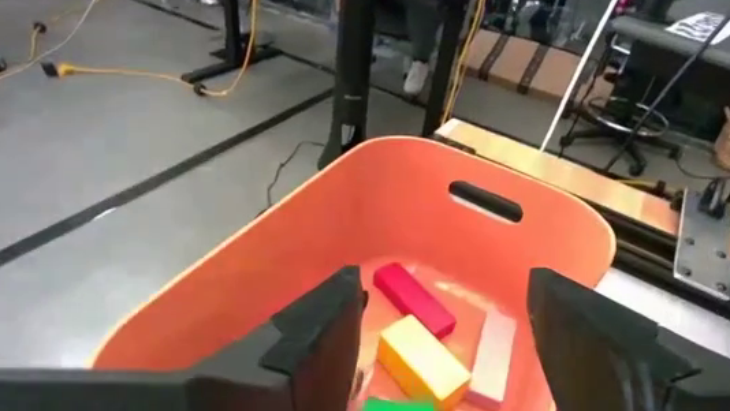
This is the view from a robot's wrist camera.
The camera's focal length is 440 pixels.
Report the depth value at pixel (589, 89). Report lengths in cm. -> 276 centimeters
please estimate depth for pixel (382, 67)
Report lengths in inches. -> 112 inches
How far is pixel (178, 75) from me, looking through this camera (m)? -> 2.66 meters
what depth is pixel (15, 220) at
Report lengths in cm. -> 163 centimeters
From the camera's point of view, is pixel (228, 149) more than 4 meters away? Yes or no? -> No
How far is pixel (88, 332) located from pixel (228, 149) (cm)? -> 103 centimeters
